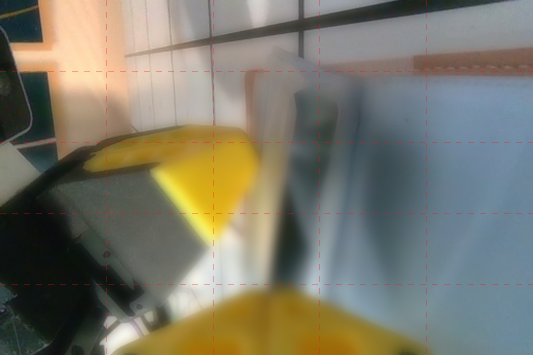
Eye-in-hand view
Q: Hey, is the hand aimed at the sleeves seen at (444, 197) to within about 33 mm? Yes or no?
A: No
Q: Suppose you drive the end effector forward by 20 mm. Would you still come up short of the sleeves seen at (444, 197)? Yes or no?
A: No
